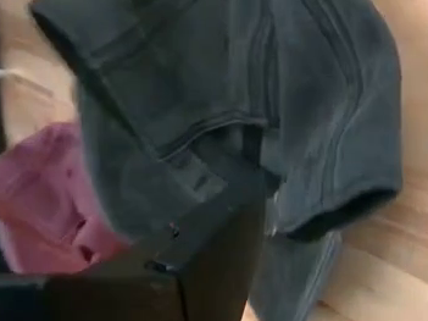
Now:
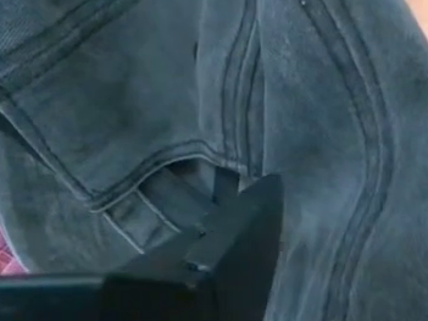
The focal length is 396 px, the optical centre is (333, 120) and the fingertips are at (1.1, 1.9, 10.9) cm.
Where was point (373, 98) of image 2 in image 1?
[349, 52]
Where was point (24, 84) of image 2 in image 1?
[118, 66]
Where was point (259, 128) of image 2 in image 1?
[274, 87]
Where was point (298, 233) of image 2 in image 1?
[307, 152]
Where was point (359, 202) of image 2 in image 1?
[342, 120]
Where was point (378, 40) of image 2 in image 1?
[349, 15]
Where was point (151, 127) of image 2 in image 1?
[195, 104]
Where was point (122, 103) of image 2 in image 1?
[176, 84]
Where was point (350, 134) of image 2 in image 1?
[334, 76]
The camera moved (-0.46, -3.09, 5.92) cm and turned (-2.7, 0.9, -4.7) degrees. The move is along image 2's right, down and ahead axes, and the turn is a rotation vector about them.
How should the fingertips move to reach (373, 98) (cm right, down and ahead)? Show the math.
In image 1: (349, 52)
Lens distortion: small
Corrected for the turn = (349, 52) rotated by (2.7, -0.9, 4.7) degrees = (349, 34)
Disparity in y = 34 − 98 = -64 px
Pixels from centre = 34 − 120 = -86 px
Depth = (focal length × move down − pixels from centre × move ahead) ÷ disparity = (396 × (-3.09) − (-86) × 5.92) ÷ (-64) = (-1223.64 − (-509.12)) ÷ (-64) = -714.52 ÷ (-64) = 11.2 cm
Right of the camera = (x − centre x) × depth ÷ focal length = (373 − 333) × 11.2 ÷ 396 = 1.1 cm
Down from the camera = (y − centre y) × depth ÷ focal length = (98 − 120) × 11.2 ÷ 396 = -0.6 cm
Offset = (right, down, depth) − fingertips = (1.1, -0.6, 11.2) − (1.1, 1.9, 10.9) = (0.0, -2.5, 0.3) cm
Would closing now pinch that exact spot? no
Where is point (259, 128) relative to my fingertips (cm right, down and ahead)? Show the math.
In image 1: (274, 87)
Lens distortion: small
Corrected for the turn = (274, 87) rotated by (2.7, -0.9, 4.7) degrees = (271, 63)
Disparity in y = 63 − 128 = -65 px
Pixels from centre = 63 − 120 = -57 px
Depth = (focal length × move down − pixels from centre × move ahead) ÷ disparity = (396 × (-3.09) − (-57) × 5.92) ÷ (-65) = (-1223.64 − (-337.44)) ÷ (-65) = -886.2 ÷ (-65) = 13.6 cm
Right of the camera = (x − centre x) × depth ÷ focal length = (259 − 333) × 13.6 ÷ 396 = -2.5 cm
Down from the camera = (y − centre y) × depth ÷ focal length = (128 − 120) × 13.6 ÷ 396 = 0.3 cm
Offset = (right, down, depth) − fingertips = (-2.5, 0.3, 13.6) − (1.1, 1.9, 10.9) = (-3.6, -1.6, 2.7) cm
Would closing now pinch that exact spot? no
